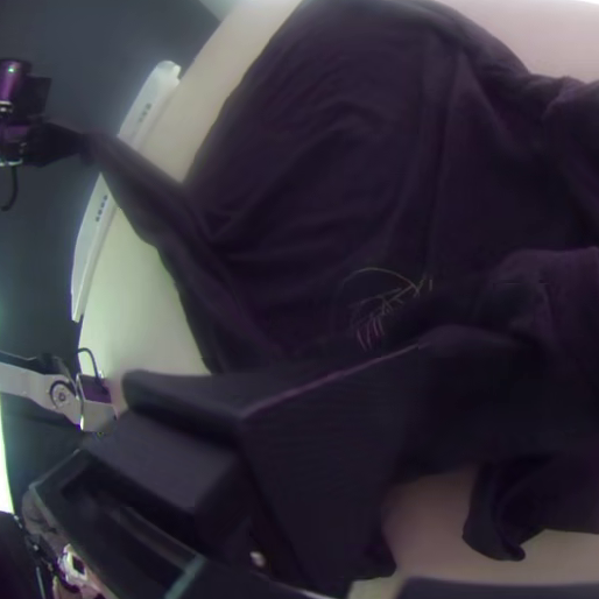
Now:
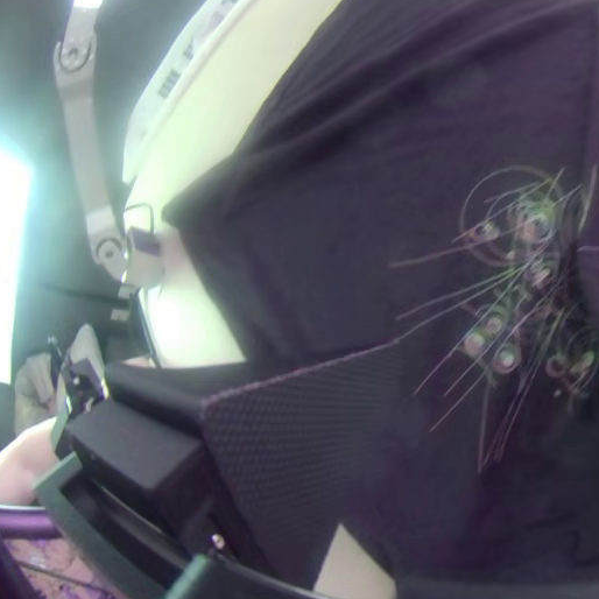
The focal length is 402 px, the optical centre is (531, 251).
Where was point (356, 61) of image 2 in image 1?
[225, 187]
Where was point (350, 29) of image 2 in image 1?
[222, 150]
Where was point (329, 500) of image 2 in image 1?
on the gripper
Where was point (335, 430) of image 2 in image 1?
on the gripper
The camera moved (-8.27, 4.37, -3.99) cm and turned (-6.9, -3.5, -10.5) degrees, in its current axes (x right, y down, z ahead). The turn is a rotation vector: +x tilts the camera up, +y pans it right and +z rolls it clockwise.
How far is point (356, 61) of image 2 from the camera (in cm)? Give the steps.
Same point in image 1: (225, 187)
Lens distortion: too large to triangulate
Depth ≈ 35.1 cm
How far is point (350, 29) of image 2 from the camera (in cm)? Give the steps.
Same point in image 1: (222, 150)
Lens distortion: too large to triangulate
Depth ≈ 37.0 cm
